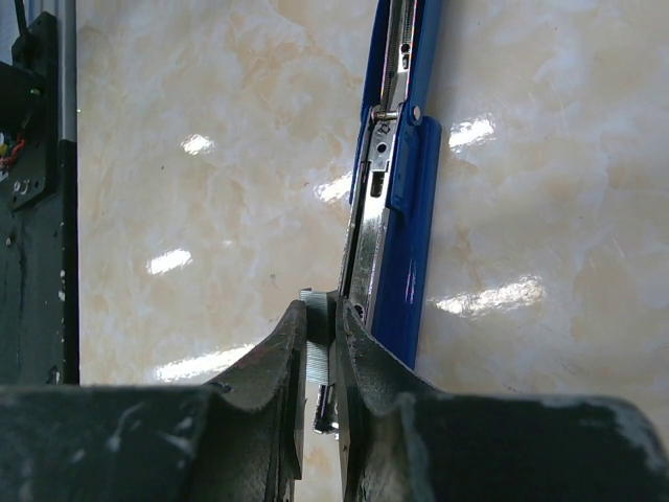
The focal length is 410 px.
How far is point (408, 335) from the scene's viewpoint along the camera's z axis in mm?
173

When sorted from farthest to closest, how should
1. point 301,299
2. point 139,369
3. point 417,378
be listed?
point 139,369
point 301,299
point 417,378

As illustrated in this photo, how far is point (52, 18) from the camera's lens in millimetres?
410

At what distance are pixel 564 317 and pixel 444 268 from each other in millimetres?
50

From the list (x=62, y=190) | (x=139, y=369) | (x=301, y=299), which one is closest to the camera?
(x=301, y=299)

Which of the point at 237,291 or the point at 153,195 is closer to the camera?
the point at 237,291

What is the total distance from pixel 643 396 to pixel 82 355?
1.143ft

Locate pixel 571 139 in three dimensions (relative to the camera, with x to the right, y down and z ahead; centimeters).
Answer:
(9.3, -4.5, 15.9)

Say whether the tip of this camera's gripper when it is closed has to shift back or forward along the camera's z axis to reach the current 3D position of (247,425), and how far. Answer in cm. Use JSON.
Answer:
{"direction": "back", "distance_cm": 10.7}

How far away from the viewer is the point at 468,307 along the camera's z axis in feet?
0.56

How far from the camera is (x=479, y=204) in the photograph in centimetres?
17.4

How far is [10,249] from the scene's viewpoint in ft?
1.26

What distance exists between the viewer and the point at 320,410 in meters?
0.16

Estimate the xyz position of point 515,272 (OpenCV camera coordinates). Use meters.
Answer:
(0.073, 0.007, 0.163)

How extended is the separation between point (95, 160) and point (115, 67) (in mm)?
82

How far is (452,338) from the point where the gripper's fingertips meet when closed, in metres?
0.06

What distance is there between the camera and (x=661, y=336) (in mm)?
137

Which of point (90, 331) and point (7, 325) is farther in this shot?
point (7, 325)

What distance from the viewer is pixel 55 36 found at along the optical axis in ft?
1.32

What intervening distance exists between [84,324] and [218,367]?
0.495 feet

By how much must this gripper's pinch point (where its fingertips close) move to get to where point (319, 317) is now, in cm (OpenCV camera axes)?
(-0.2, 0.2, -0.7)

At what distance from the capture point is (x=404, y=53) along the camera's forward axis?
0.17m

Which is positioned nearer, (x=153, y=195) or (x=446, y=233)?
(x=446, y=233)

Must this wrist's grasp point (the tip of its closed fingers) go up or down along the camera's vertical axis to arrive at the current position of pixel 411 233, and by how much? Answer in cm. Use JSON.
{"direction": "up", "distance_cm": 2.9}

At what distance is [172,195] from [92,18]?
23.3 centimetres

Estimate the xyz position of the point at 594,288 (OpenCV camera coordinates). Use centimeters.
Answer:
(9.5, 1.2, 14.9)

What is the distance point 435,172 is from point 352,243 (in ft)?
0.17
